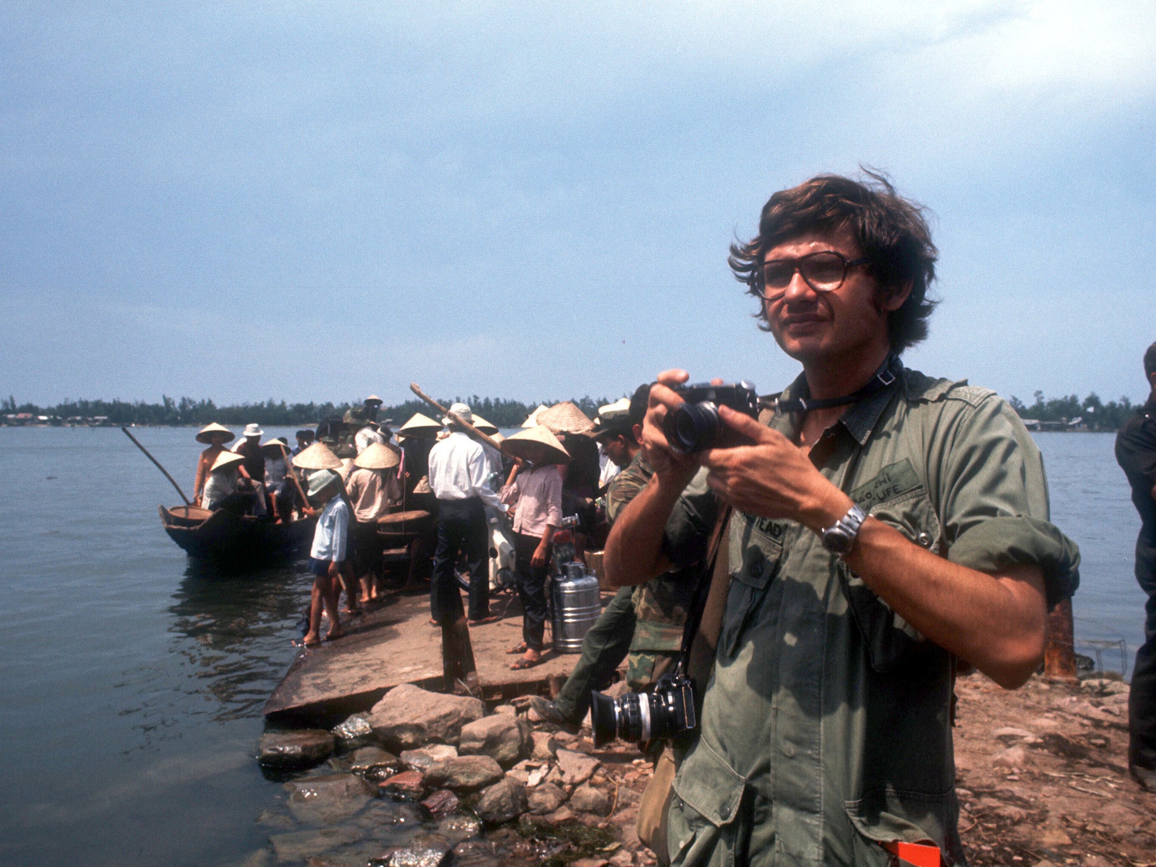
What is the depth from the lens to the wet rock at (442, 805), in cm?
480.1
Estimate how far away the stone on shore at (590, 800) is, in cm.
441.0
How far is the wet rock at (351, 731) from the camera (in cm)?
585.2
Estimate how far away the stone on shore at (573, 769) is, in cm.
477.3
